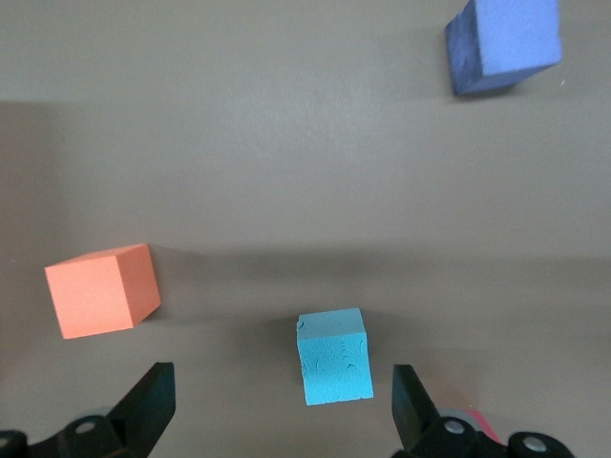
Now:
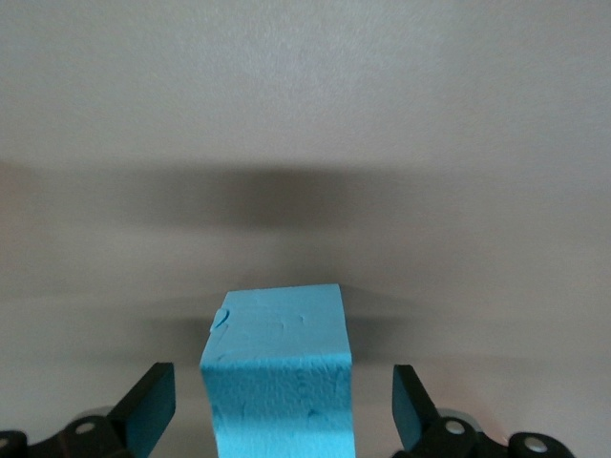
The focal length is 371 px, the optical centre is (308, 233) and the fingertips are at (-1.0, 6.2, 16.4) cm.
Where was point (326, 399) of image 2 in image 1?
[355, 357]
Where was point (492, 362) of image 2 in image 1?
[453, 352]
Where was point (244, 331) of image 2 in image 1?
[313, 329]
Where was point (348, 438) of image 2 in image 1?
[368, 379]
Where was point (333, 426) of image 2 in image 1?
[360, 373]
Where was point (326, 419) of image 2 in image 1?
[356, 368]
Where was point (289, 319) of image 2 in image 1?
[335, 323]
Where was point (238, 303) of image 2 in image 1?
[307, 319]
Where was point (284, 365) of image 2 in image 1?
[335, 339]
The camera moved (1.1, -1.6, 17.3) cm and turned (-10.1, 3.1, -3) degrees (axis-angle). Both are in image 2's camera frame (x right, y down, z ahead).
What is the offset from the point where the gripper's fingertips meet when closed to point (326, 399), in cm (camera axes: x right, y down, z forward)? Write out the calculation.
Same point in image 1: (355, 357)
Lens distortion: small
With the camera's turn undone = (355, 357) rotated by (10.1, -3.1, 3) degrees = (329, 289)
Parallax in y = 289 - 399 = -110 px
Pixels from centre = 289 - 233 = 56 px
Depth = (focal length * move down - pixels from centre * move ahead) / parallax = (371 * (-1.6) - 56 * 17.3) / (-110) = (-593.6 - 968.8) / (-110) = -1562.4 / (-110) = 14.2 cm
Right of the camera = (x - centre x) * depth / focal length = (326 - 308) * 14.2 / 371 = 0.7 cm
Down from the camera = (y - centre y) * depth / focal length = (399 - 233) * 14.2 / 371 = 6.4 cm
From the fingertips = (right, down, depth) - fingertips = (0.7, 6.4, 14.2) - (-1.0, 6.2, 16.4) = (1.7, 0.2, -2.2) cm
Would the fingertips close on that exact spot? yes
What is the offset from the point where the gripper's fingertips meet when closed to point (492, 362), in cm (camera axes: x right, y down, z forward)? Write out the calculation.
Same point in image 1: (453, 352)
Lens distortion: small
With the camera's turn undone = (453, 352) rotated by (10.1, -3.1, 3) degrees = (421, 288)
Parallax in y = 288 - 362 = -74 px
Pixels from centre = 288 - 233 = 55 px
Depth = (focal length * move down - pixels from centre * move ahead) / parallax = (371 * (-1.6) - 55 * 17.3) / (-74) = (-593.6 - 951.5) / (-74) = -1545.1 / (-74) = 20.9 cm
Right of the camera = (x - centre x) * depth / focal length = (492 - 308) * 20.9 / 371 = 10.4 cm
Down from the camera = (y - centre y) * depth / focal length = (362 - 233) * 20.9 / 371 = 7.3 cm
From the fingertips = (right, down, depth) - fingertips = (10.4, 7.3, 20.9) - (-1.0, 6.2, 16.4) = (11.4, 1.1, 4.5) cm
Would the fingertips close on that exact spot? no
